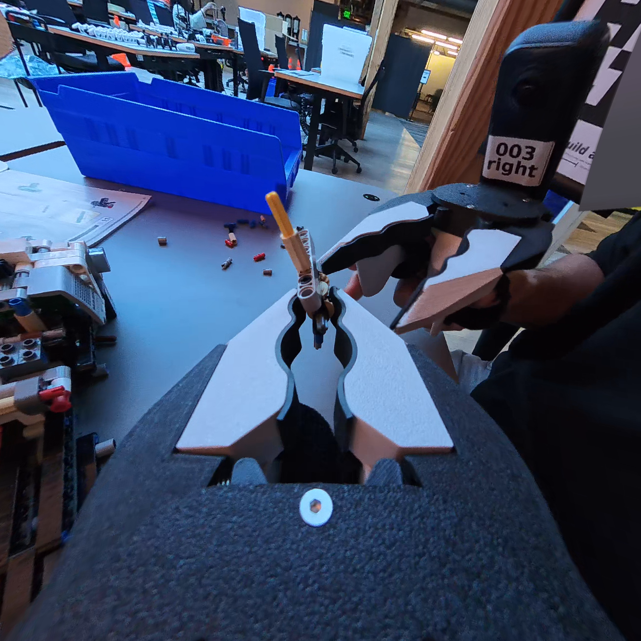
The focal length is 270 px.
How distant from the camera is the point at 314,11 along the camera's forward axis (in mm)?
4744

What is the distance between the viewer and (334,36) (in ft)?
9.920

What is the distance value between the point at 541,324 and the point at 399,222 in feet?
0.741

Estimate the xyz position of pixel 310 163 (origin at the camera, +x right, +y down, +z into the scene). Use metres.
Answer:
(-0.099, -1.575, 2.697)

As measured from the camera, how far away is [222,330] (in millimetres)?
230

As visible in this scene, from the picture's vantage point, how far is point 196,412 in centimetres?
7.2

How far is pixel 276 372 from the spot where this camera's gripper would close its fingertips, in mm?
76

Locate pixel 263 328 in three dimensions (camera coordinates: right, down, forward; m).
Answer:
(-0.022, 0.003, 0.104)

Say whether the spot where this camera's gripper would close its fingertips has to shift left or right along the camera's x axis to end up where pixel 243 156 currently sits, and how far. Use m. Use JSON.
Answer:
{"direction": "left", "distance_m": 0.096}

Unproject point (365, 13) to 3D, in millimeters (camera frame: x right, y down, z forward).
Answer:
(834, -5694, 4994)

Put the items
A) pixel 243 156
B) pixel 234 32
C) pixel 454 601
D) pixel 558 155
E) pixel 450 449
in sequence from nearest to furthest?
pixel 454 601
pixel 450 449
pixel 558 155
pixel 243 156
pixel 234 32

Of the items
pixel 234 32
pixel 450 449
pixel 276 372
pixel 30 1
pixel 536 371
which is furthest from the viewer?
pixel 234 32

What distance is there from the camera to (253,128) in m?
0.483

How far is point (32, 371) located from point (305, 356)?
16.1 cm

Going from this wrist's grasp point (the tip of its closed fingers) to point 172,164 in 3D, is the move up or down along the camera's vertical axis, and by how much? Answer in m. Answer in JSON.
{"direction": "up", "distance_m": 0.189}

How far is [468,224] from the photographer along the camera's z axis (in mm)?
181

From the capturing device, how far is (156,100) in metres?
0.461

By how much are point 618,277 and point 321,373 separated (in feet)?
0.908

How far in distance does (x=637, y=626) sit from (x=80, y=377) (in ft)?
1.184

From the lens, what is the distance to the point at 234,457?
6.3cm

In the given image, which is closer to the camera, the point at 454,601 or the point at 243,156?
the point at 454,601

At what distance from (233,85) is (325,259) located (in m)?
6.324

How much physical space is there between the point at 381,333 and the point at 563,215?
2544 millimetres

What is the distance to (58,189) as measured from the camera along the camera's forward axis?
33.1 centimetres

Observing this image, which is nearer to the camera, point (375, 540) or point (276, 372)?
point (375, 540)

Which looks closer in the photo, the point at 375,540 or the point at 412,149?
the point at 375,540

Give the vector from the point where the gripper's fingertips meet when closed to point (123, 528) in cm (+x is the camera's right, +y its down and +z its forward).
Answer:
(-3.7, 5.3, -10.3)
